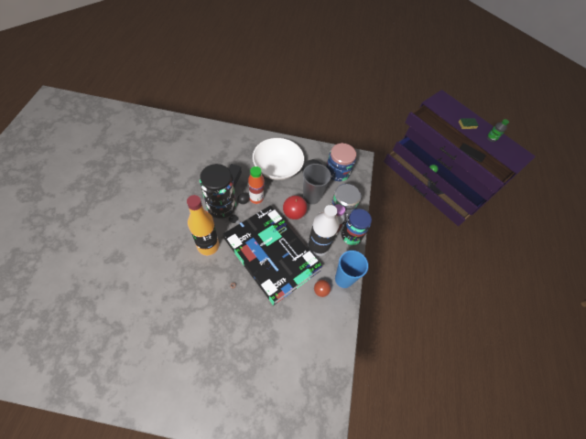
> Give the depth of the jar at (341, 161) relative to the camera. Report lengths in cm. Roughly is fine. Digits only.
100
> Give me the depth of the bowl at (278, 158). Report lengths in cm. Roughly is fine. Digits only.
110
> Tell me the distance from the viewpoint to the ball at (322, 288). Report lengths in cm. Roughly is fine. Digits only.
86
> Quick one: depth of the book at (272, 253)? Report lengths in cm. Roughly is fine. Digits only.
90
